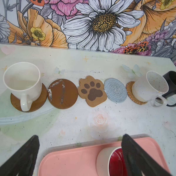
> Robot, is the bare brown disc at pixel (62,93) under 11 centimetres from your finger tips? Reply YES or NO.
NO
